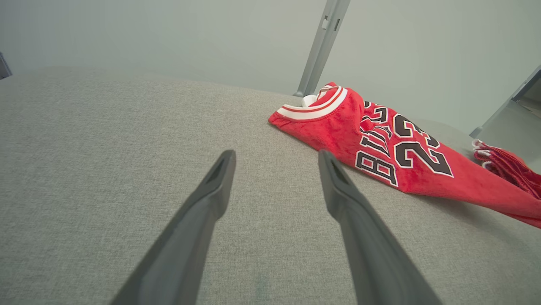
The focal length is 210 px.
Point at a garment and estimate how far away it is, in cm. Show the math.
Pixel: (346, 125)
Edges: (397, 188), (425, 132)
Span in pixels = √((425 - 397)² + (188 - 132)²) = 63 px
True span ≈ 9.0 cm
Depth = focal length × true span / span in pixels = 210 × 9.0 / 63 = 30.0 cm
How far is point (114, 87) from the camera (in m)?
0.31
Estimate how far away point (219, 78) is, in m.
0.69
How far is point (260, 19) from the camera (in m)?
0.59
